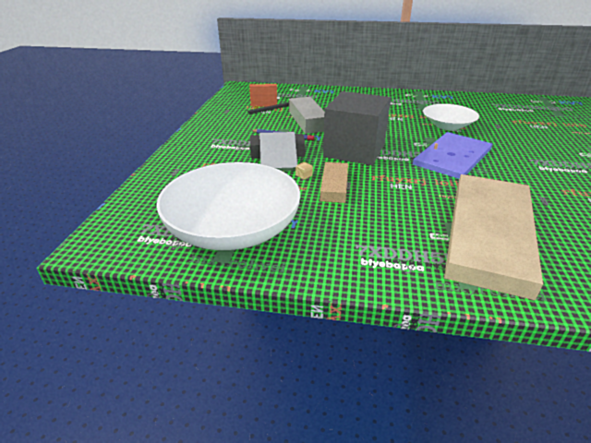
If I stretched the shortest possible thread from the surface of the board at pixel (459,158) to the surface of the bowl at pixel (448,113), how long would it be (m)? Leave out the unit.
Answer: 0.016
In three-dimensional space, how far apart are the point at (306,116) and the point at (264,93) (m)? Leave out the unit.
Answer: 0.171
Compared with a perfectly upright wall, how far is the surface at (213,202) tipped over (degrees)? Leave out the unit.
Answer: 60
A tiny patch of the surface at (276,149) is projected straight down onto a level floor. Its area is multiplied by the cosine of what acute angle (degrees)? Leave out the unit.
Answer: 27
